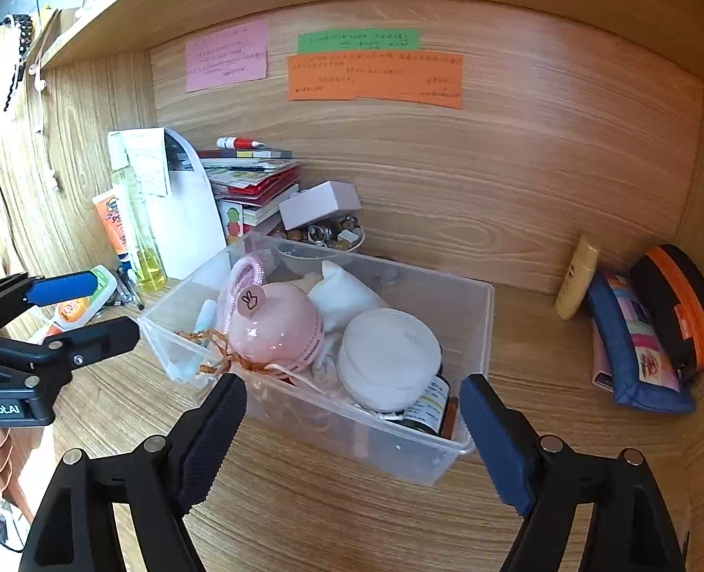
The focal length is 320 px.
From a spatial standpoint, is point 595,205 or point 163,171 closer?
point 163,171

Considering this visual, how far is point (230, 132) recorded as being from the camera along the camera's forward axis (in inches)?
15.51

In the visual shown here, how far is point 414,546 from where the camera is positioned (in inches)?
5.91

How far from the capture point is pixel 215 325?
0.833 ft

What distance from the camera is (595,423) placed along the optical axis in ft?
0.681

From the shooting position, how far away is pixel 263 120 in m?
0.372

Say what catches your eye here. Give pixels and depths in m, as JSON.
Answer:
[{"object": "white lidded jar", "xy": [389, 353], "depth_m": 0.191}]

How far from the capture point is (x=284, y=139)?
0.380 metres

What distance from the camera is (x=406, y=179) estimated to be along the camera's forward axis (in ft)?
1.184

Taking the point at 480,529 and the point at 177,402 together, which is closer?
the point at 480,529

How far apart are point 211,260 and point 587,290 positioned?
0.410m

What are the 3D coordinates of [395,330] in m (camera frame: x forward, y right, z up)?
(0.204, 0.028, -0.029)

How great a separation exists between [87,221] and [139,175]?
0.146 metres

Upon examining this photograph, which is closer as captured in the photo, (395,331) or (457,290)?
(395,331)

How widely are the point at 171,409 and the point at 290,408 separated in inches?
5.30

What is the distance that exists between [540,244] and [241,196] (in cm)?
35.4

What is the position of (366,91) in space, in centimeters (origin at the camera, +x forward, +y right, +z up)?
(31.5, 1.6, 22.3)

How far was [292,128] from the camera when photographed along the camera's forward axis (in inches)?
14.52
